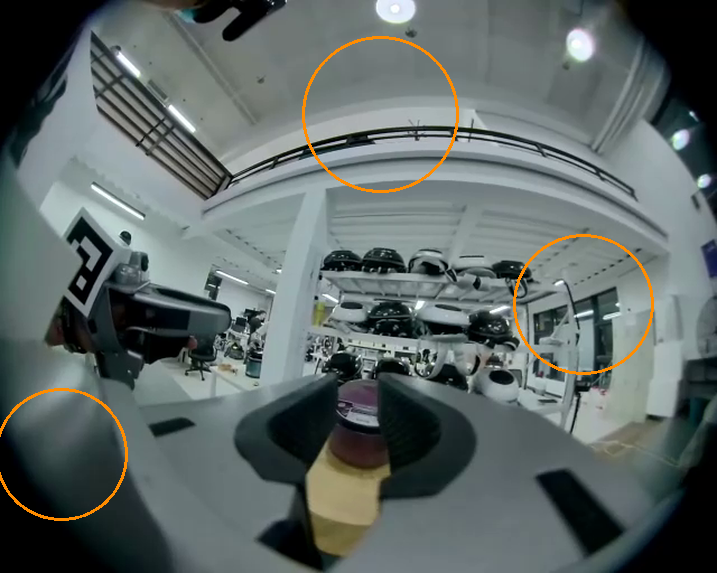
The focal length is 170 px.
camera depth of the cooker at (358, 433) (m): 0.4
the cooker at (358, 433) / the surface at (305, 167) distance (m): 2.0
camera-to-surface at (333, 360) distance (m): 1.3
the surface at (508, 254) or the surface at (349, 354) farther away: surface at (508, 254)
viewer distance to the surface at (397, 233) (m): 2.3
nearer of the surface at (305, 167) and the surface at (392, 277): surface at (392, 277)
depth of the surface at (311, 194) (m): 1.4
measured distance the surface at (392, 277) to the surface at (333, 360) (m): 0.8
